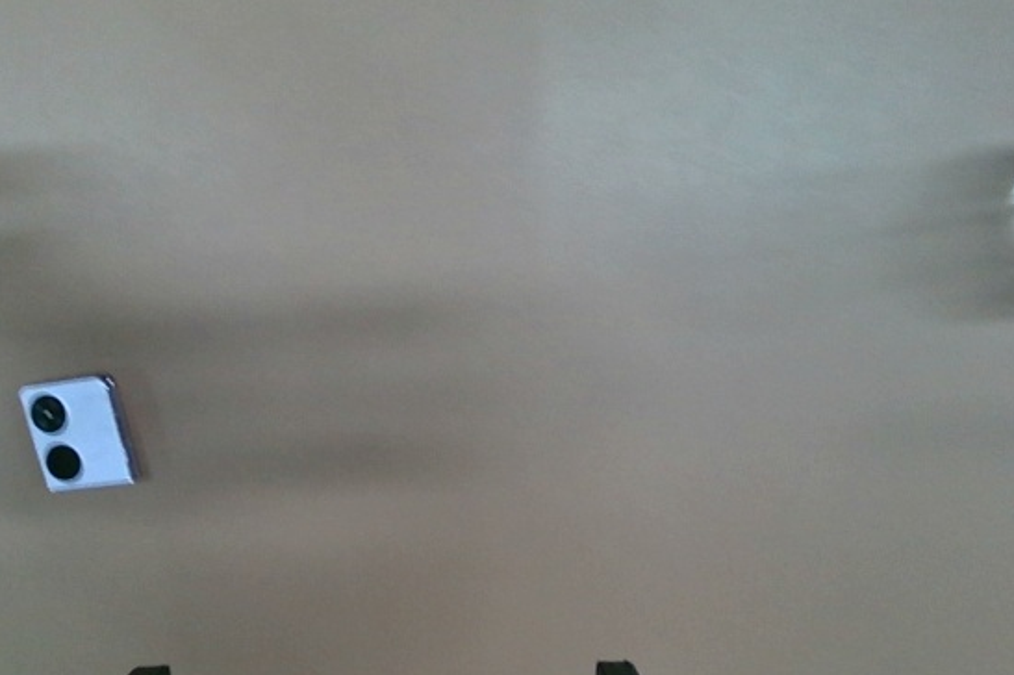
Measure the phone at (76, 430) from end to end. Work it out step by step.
True size ~ 8.7 cm
Opposite edges: (64, 380), (90, 488)
Size in the image = sqrt((90 - 64)**2 + (488 - 380)**2) = 111 px
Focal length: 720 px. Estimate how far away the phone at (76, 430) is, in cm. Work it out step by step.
Distance = focal length * true size / size in the image = 720 * 8.7 / 111 = 56.4 cm
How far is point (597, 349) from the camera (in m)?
0.485
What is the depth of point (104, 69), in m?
0.488
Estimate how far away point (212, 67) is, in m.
0.477
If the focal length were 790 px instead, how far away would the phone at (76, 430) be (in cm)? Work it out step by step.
Distance = focal length * true size / size in the image = 790 * 8.7 / 111 = 61.9 cm
